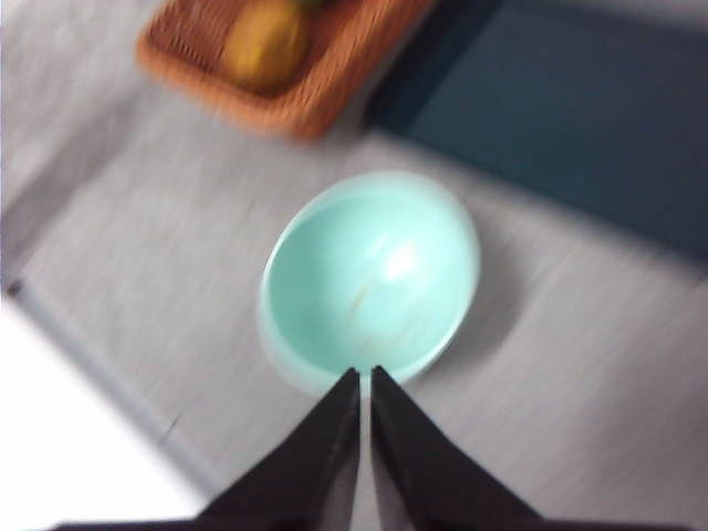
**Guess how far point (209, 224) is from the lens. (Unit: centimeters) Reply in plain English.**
Point (209, 224) appears at a camera distance of 39.0 centimeters.

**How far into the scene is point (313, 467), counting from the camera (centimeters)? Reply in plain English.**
The estimated depth of point (313, 467) from the camera is 7.8 centimeters.

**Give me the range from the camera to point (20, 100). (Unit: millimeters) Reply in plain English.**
The z-distance from the camera to point (20, 100) is 536 millimeters.

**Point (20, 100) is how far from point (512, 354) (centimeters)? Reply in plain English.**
In the real scene, point (512, 354) and point (20, 100) are separated by 56.6 centimeters, point to point.

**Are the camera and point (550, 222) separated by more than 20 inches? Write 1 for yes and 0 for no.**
0

